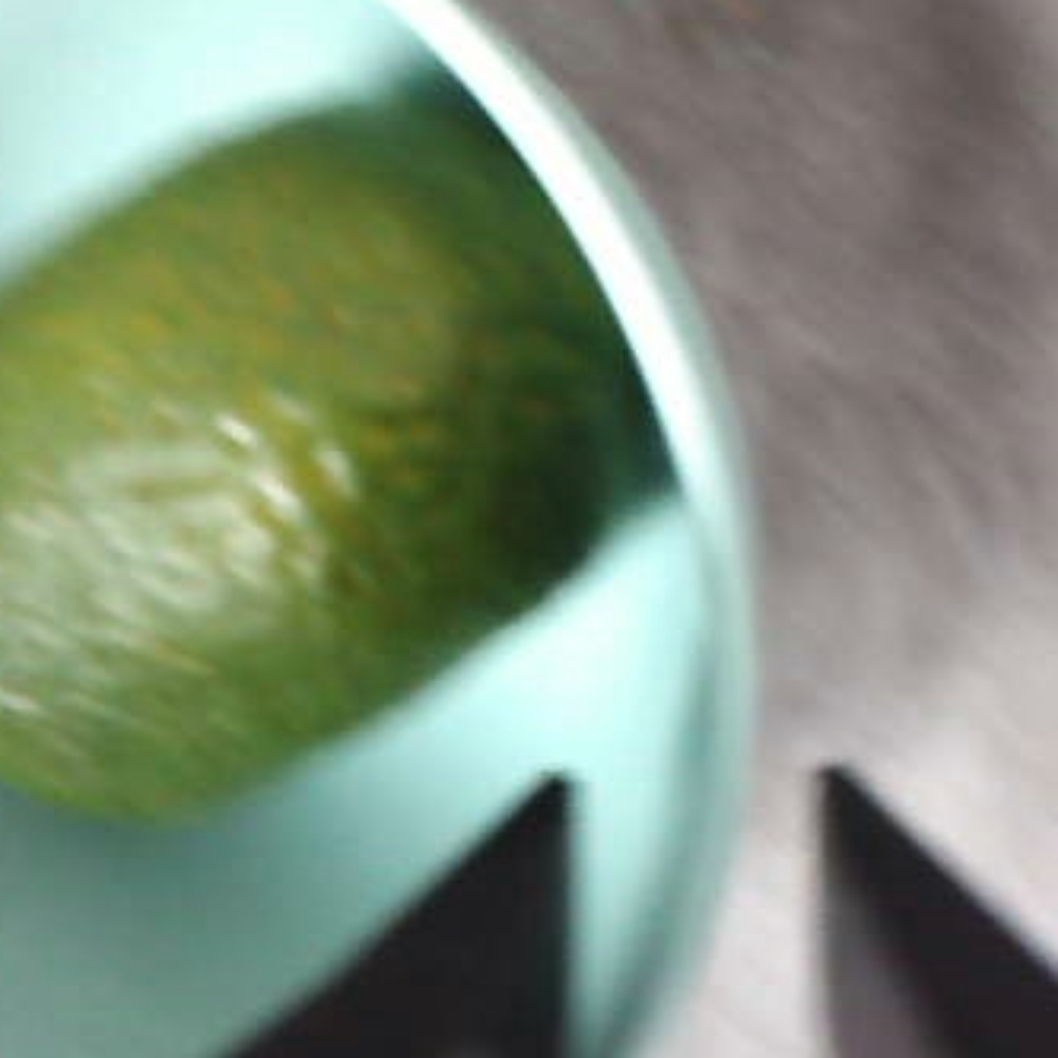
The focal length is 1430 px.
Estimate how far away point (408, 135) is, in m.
0.109
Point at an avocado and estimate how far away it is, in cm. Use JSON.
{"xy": [306, 414], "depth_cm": 9.9}
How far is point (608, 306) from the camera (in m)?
0.111
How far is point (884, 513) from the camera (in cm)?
14.5
